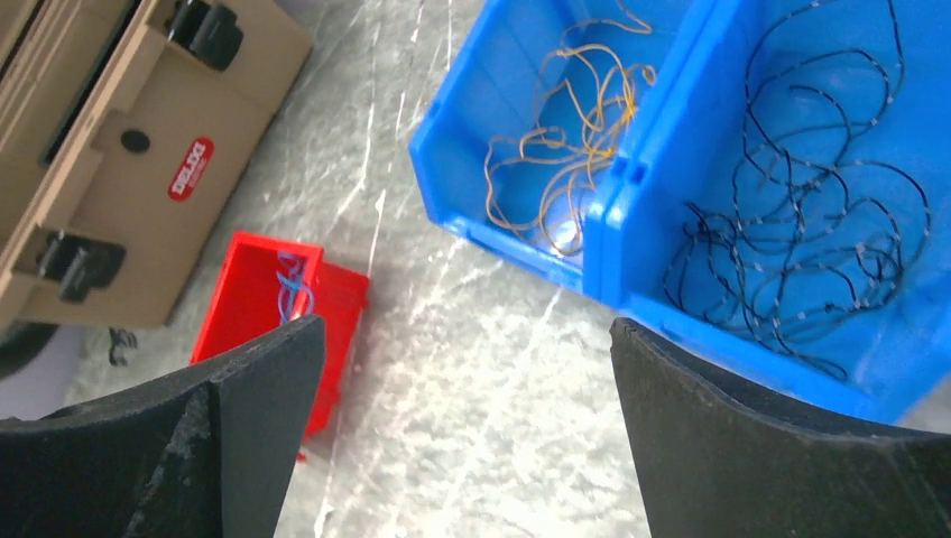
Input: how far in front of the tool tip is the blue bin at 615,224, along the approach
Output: 4.0 inches
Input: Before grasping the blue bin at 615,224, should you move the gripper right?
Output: yes
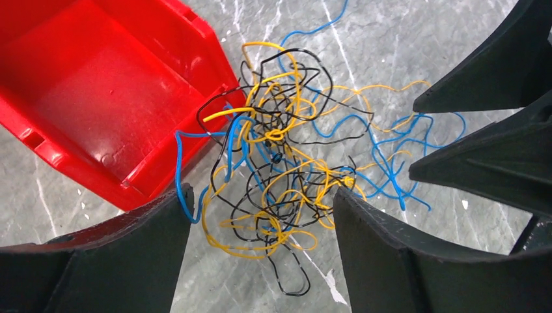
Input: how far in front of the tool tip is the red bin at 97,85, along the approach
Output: 4.2 inches
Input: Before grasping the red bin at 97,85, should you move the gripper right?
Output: no
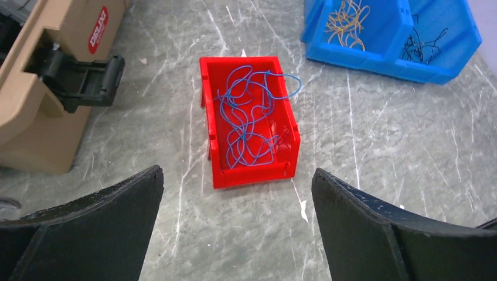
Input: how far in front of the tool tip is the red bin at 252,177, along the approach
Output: 4.1 inches
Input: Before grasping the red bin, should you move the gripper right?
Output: yes
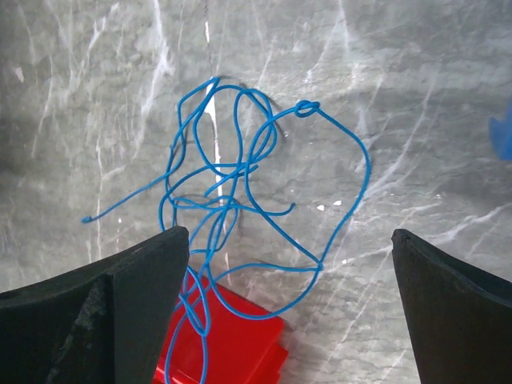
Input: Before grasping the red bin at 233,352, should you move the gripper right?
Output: no
